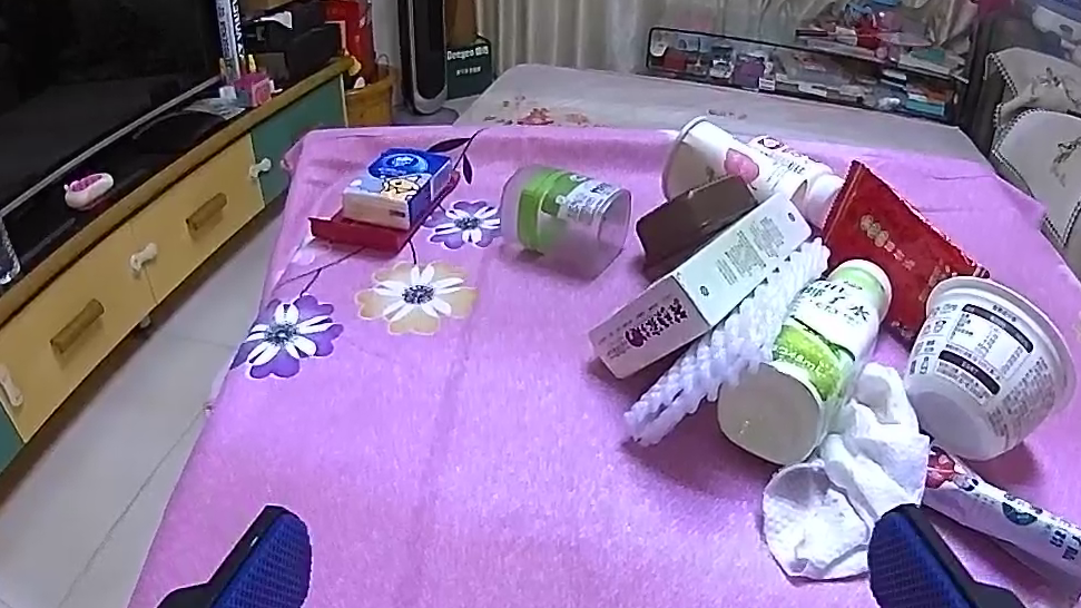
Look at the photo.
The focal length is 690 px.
Q1. Width across the bottle @ (774,411), please.
A: 3.9 centimetres
B: 2.2 centimetres
A1. A

Q2. I want to know how far the bottle @ (774,411) is from the camera.
A: 28.6 centimetres
B: 49.9 centimetres
A2. A

